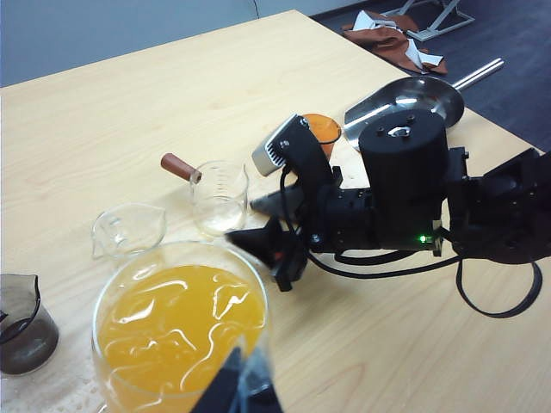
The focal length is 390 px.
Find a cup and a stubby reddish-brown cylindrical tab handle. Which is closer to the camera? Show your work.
Cup: pixel (219, 182), depth ~ 47.3 cm
Stubby reddish-brown cylindrical tab handle: pixel (170, 163), depth ~ 42.3 cm
Comparison: 42.3 < 47.3
Closer: stubby reddish-brown cylindrical tab handle
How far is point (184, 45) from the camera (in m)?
0.675
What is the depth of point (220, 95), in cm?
59.2
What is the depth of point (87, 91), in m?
0.559
